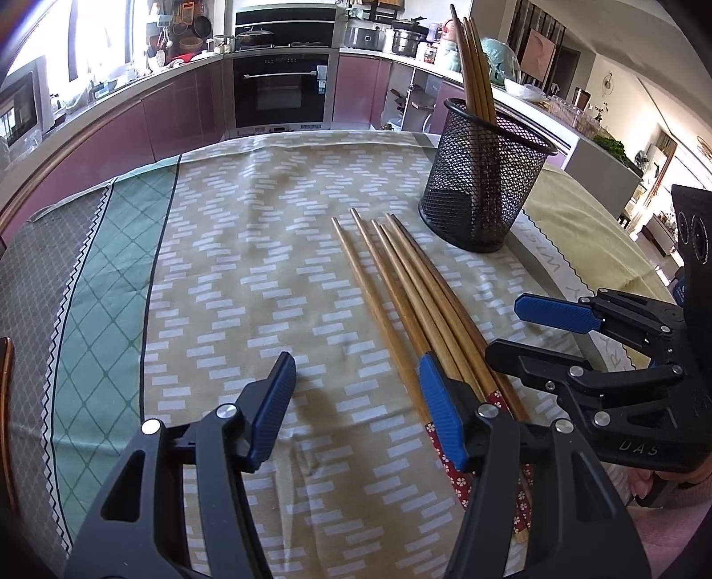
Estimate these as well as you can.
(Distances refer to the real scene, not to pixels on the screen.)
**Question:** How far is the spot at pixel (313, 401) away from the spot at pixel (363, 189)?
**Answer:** 17.8 centimeters

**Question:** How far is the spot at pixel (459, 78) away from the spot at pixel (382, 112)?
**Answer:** 111.9 centimeters

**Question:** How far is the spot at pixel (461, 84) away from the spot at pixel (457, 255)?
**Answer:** 114.3 centimeters

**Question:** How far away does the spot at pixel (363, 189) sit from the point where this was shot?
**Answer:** 22.6 centimeters

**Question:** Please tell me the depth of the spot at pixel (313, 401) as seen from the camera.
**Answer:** 11.5 centimeters

